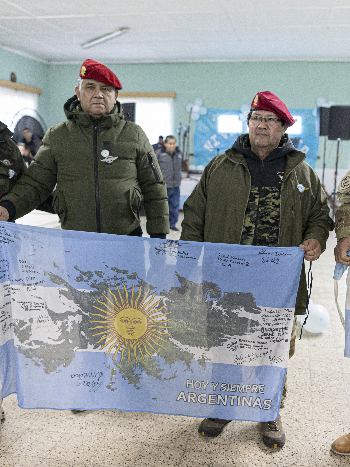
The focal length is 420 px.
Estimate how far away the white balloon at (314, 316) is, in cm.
293.9
